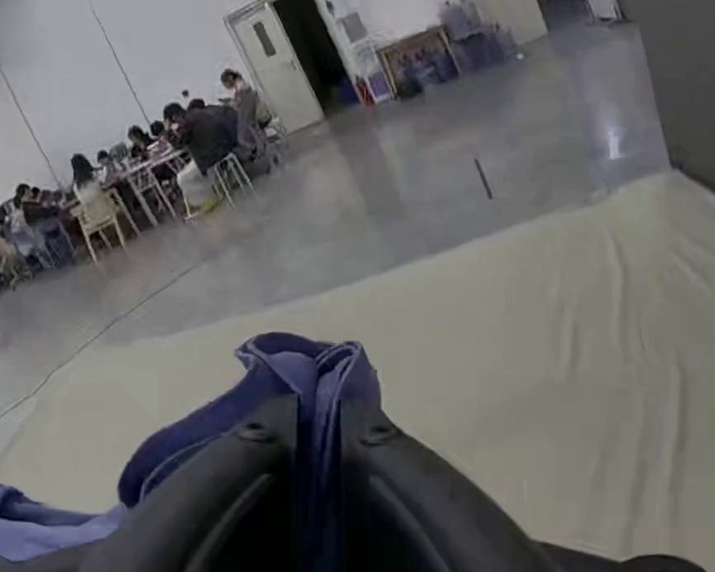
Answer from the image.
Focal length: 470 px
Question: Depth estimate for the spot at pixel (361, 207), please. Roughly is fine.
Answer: approx. 11ft

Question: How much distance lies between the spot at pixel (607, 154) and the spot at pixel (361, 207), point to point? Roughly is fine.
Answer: approx. 5ft

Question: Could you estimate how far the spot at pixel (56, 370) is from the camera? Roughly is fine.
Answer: approx. 9ft

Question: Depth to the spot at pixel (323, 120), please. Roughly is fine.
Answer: approx. 23ft

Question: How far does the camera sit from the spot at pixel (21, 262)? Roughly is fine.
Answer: approx. 19ft

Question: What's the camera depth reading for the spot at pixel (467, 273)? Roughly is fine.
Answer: approx. 3ft

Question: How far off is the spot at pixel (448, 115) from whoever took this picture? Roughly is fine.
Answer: approx. 15ft

